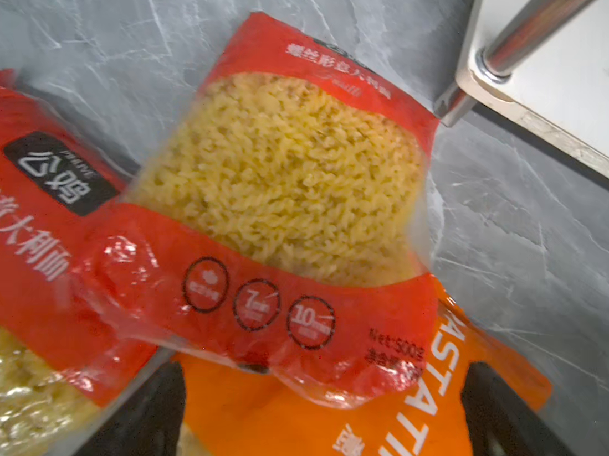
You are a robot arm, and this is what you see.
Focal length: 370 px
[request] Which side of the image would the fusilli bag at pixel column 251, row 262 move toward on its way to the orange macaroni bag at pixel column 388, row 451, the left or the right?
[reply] right
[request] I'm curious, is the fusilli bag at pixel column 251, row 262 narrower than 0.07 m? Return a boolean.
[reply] false
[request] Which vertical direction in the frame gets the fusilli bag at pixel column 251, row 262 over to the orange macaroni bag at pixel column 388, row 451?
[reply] down
